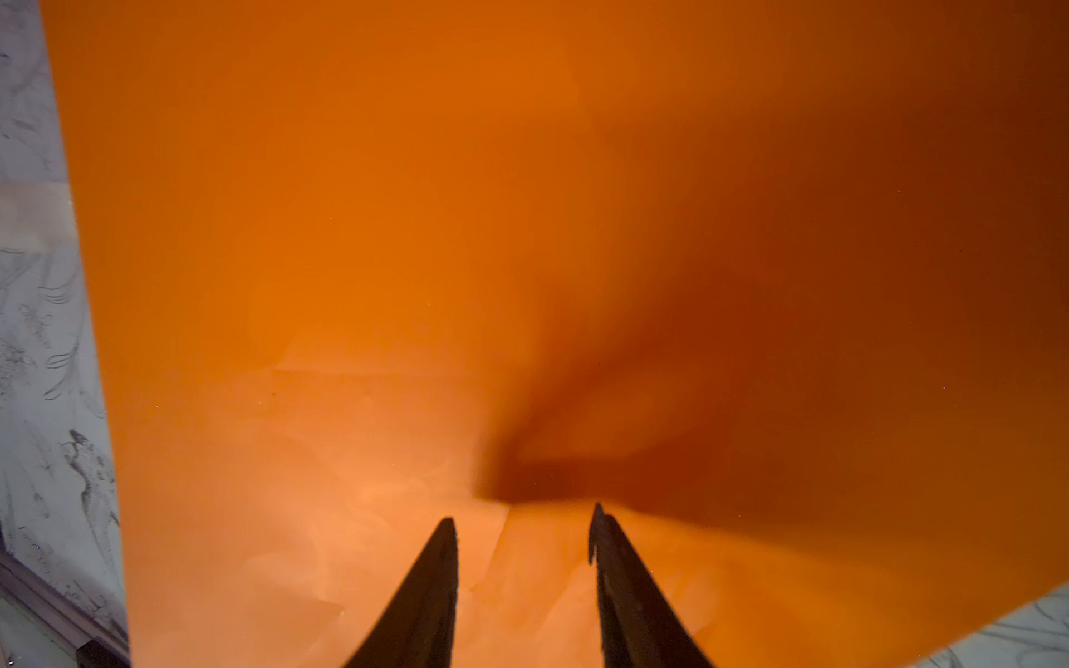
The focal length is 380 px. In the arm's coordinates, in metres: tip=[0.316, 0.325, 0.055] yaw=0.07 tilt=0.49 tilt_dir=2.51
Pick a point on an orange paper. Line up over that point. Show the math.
Orange paper: pixel (405, 260)
Going straight down, the gripper lands at: (545, 494)
Gap right in the picture ≈ -0.032 m
Gap up in the picture ≈ 0.064 m
Picture right, in the arm's axes = (cos(yaw), sin(yaw)) = (cos(0.07), sin(0.07)) = (0.998, 0.070)
Picture up, in the arm's axes = (-sin(yaw), cos(yaw)) = (-0.070, 0.998)
Move = gap right · picture right + gap up · picture up = -0.032 · (0.998, 0.070) + 0.064 · (-0.070, 0.998) = (-0.036, 0.062) m
Target = tip + move = (0.316, 0.325) + (-0.036, 0.062) = (0.280, 0.387) m
Distance to move = √((-0.036)² + 0.062²) = 0.072 m
Already lined up (within 0.02 m)? 0.072 ≥ 0.02, so no
